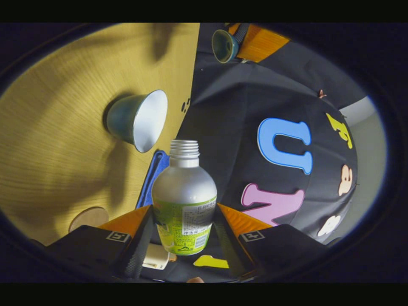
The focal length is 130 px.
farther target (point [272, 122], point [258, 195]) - Point [272, 122].
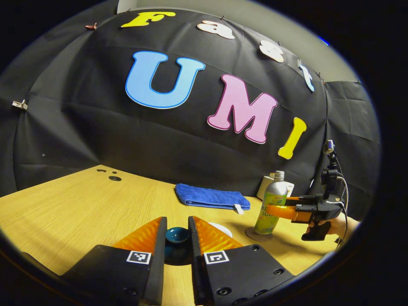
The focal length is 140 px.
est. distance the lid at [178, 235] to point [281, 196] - 26.2 centimeters.
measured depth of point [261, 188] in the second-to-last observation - 45.7 centimeters.
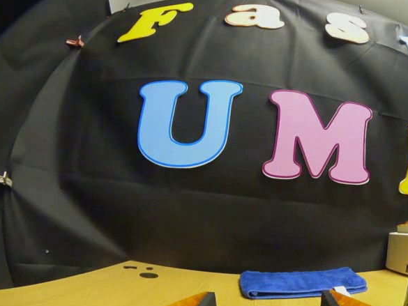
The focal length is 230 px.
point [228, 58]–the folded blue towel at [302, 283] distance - 83.8 centimeters.
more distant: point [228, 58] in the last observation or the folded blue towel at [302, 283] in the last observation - Point [228, 58] in the last observation.
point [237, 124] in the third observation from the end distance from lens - 58.8 centimeters.
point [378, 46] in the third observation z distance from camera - 66.0 centimeters.
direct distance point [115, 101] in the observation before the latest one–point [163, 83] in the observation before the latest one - 23.1 centimeters.
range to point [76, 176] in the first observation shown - 7.5 centimeters.
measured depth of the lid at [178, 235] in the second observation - 10.4 centimeters.
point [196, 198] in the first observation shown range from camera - 10.1 centimeters.
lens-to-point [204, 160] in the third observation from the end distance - 52.4 centimeters.
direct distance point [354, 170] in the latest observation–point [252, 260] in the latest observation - 47.5 centimeters.
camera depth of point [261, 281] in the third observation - 45.8 centimeters.
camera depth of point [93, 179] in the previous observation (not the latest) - 35.6 centimeters.
